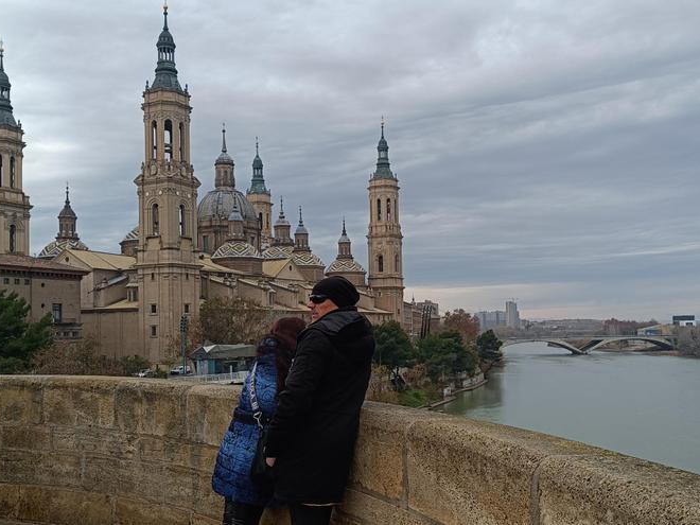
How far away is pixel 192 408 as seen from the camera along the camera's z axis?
14.1ft

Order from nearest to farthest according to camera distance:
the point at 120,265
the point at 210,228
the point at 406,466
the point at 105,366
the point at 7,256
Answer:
the point at 406,466
the point at 105,366
the point at 7,256
the point at 120,265
the point at 210,228

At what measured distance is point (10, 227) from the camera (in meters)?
62.4

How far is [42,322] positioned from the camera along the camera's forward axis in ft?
111

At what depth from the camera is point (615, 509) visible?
2.05 m

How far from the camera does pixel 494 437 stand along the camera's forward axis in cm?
272

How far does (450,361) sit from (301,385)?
54672 millimetres

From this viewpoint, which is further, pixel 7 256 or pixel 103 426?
pixel 7 256

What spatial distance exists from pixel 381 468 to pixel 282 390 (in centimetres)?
56

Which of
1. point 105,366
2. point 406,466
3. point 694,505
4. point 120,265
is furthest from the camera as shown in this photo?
point 120,265

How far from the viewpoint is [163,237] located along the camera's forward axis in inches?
2133

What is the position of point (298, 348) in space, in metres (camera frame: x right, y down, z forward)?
(-0.20, 0.34, 3.02)

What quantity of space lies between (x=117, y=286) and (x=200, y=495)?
55.5m

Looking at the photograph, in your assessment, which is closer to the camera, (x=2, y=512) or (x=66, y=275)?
(x=2, y=512)

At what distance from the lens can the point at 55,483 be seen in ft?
15.6

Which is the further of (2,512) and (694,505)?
(2,512)

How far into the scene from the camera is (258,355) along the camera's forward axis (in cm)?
348

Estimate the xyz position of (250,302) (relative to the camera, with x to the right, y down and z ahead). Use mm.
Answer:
(-6651, 2714, 51879)

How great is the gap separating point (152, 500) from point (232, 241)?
64.2 m

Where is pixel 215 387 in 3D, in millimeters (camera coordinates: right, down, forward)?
(-740, 692, 4274)

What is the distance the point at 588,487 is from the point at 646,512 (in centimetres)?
24

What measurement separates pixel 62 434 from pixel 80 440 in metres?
0.14

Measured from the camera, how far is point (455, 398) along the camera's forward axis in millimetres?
52911
